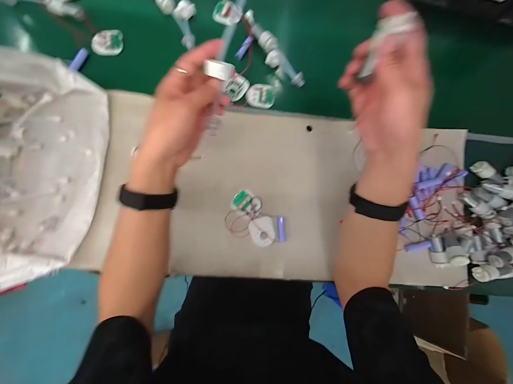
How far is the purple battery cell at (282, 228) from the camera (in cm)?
43.1
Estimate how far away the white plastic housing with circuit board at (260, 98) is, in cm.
46.7
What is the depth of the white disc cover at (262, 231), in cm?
42.8
